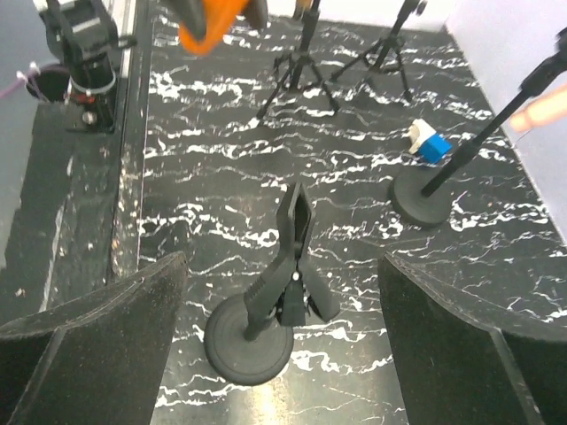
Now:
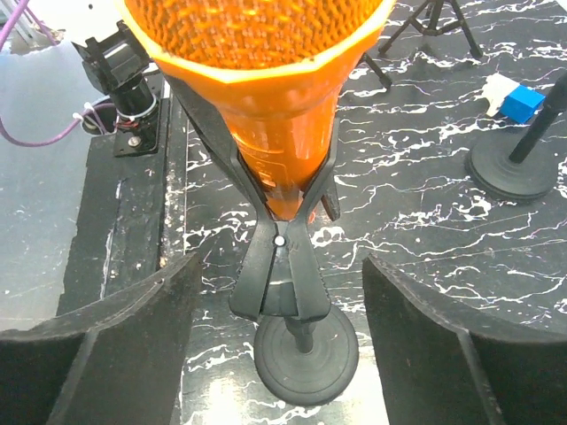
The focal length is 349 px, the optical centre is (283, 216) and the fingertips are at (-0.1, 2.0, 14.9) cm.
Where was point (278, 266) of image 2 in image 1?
[292, 293]
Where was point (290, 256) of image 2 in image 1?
[304, 287]
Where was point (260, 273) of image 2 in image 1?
[274, 294]
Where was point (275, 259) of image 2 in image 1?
[290, 288]
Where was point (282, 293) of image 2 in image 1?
[294, 311]
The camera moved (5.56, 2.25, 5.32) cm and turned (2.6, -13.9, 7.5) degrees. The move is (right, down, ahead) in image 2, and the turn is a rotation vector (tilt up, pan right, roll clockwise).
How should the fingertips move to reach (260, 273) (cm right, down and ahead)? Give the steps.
Match in image 1: (274, 294)
Lens distortion: small
Corrected for the turn = (274, 294) rotated by (-2.6, 13.9, -7.5) degrees = (372, 308)
Shift in x = 372 − 260 = 112 px
Pixels from centre = 372 − 283 = 89 px
Depth = (focal length × move right − pixels from centre × move ahead) / shift = (349 × 5.56 − 89 × 5.32) / 112 = (1940.44 − 473.48) / 112 = 1466.96 / 112 = 13.1 cm
Right of the camera = (x − centre x) × depth / focal length = (260 − 283) × 13.1 / 349 = -0.9 cm
Down from the camera = (y − centre y) × depth / focal length = (273 − 216) × 13.1 / 349 = 2.1 cm
From the fingertips = (right, down, depth) − fingertips = (-0.9, 2.1, 13.1) − (-0.1, 2.0, 14.9) = (-0.8, 0.1, -1.8) cm
Would the fingertips close on that exact spot? maybe
